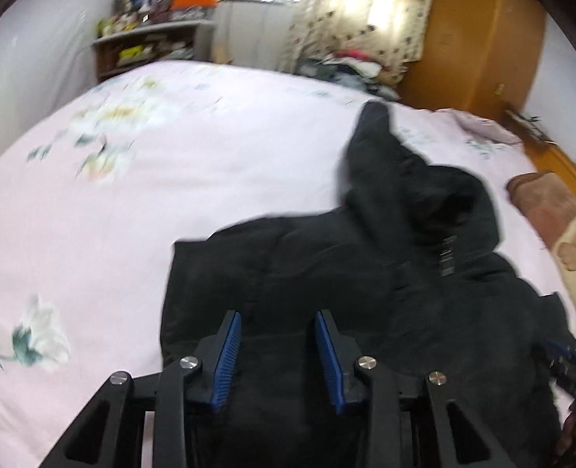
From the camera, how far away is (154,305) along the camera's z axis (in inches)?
4.76

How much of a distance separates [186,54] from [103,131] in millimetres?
1223

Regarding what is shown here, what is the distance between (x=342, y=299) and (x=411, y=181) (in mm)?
218

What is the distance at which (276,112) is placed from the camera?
1.262 ft

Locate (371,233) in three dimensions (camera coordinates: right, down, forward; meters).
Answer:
(0.079, -0.002, 0.220)

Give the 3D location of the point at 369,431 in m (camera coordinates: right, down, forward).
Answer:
(0.022, 0.049, 0.044)

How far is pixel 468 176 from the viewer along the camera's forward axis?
310 mm

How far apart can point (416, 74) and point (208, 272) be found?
74.55 inches

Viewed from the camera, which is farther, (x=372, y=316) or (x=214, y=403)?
(x=372, y=316)

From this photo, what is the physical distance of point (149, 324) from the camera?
113mm

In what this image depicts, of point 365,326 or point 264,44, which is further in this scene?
point 264,44

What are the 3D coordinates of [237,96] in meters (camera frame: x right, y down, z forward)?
(-0.093, -0.269, 0.411)

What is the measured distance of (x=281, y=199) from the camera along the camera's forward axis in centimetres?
22.2

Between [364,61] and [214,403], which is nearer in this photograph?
[214,403]

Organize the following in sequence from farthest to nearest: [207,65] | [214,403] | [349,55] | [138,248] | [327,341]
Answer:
[349,55], [207,65], [138,248], [327,341], [214,403]

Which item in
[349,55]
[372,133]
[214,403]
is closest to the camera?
[214,403]

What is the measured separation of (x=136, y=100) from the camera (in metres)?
0.297

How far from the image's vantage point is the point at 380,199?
0.782 ft

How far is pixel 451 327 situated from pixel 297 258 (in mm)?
128

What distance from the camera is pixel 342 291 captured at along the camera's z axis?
132mm

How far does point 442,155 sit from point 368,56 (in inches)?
47.46

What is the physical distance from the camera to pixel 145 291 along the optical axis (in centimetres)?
12.4

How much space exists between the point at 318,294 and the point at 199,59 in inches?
58.70
